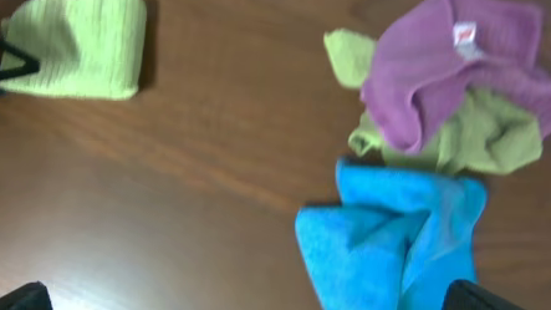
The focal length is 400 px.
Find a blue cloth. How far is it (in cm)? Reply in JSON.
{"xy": [387, 242], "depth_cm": 38.4}
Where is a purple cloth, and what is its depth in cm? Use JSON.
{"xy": [417, 82], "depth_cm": 36.2}
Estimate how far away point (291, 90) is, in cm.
47.1
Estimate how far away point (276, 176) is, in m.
0.456
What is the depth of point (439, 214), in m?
0.366
